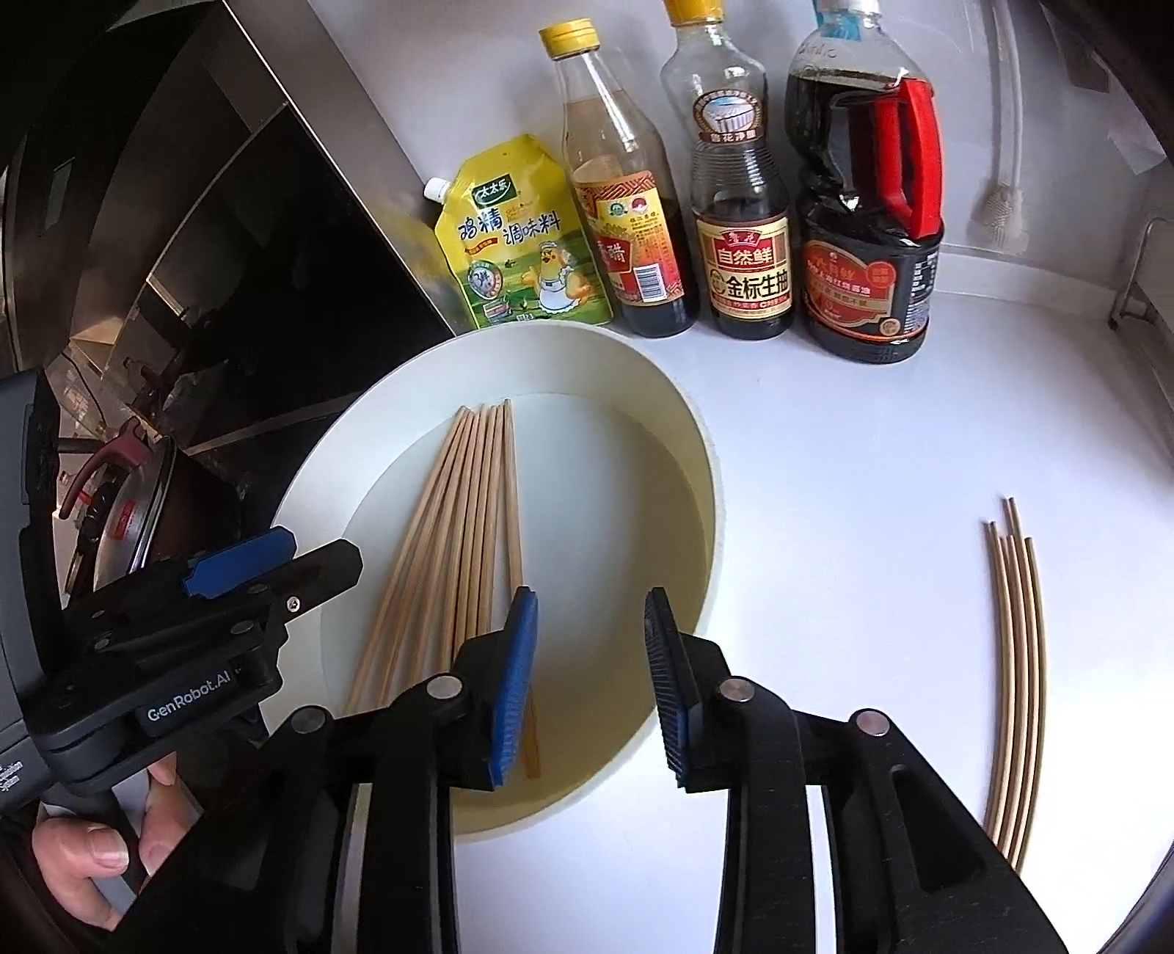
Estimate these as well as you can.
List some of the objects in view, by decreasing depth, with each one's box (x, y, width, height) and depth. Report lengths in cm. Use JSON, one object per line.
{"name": "yellow seasoning pouch", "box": [435, 135, 176, 192], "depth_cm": 31.9}
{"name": "wooden chopstick", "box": [376, 415, 99, 290], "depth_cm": 24.8}
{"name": "wooden chopstick", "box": [344, 407, 128, 307], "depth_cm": 23.5}
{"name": "large plastic sauce bottle", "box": [540, 18, 160, 320], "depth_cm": 21.3}
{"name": "wooden chopstick", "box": [503, 400, 38, 379], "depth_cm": 19.0}

